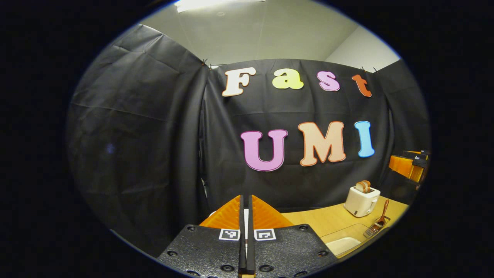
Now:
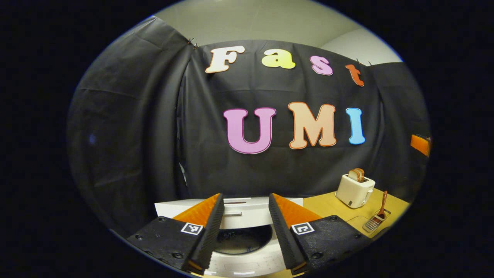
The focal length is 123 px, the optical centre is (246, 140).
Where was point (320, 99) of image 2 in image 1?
[329, 116]
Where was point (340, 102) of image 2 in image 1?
[348, 116]
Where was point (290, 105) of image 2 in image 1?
[300, 126]
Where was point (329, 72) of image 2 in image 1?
[336, 87]
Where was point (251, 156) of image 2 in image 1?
[266, 173]
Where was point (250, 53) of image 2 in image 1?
[261, 75]
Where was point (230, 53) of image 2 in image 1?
[243, 75]
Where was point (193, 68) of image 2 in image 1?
[210, 91]
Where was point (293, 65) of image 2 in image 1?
[301, 84]
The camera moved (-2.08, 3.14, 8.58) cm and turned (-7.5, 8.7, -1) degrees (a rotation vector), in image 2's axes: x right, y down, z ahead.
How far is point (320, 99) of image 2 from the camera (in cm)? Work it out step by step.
Same point in image 1: (329, 116)
Lens distortion: too large to triangulate
Depth by eye: about 62.1 cm
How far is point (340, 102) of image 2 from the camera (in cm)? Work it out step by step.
Same point in image 1: (348, 116)
Lens distortion: too large to triangulate
Depth by eye: about 61.3 cm
